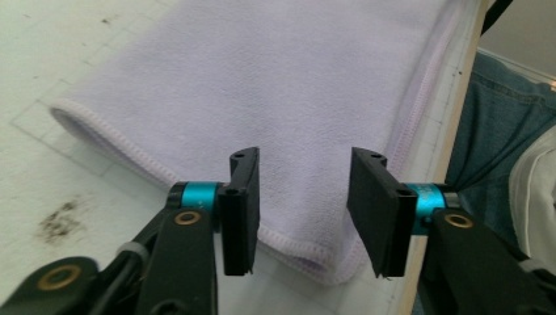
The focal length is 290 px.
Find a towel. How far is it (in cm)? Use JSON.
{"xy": [282, 76], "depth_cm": 20.2}
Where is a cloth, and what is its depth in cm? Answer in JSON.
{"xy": [534, 171], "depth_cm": 26.2}
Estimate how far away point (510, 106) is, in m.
0.32
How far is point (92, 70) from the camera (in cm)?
19.0
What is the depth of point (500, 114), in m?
0.32
